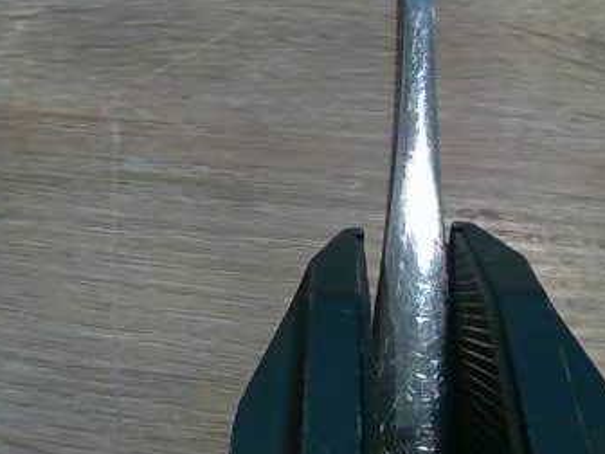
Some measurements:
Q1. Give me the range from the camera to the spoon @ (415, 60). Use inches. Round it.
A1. Maybe 5 in.

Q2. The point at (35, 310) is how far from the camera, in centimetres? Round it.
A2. Around 12 cm.

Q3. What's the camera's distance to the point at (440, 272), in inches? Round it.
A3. 4 in from the camera.

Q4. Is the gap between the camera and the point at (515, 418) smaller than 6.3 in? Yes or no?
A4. yes

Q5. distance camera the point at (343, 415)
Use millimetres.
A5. I'd estimate 70 mm.

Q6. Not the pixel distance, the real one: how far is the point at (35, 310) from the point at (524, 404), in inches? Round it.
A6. My estimate is 3 in.

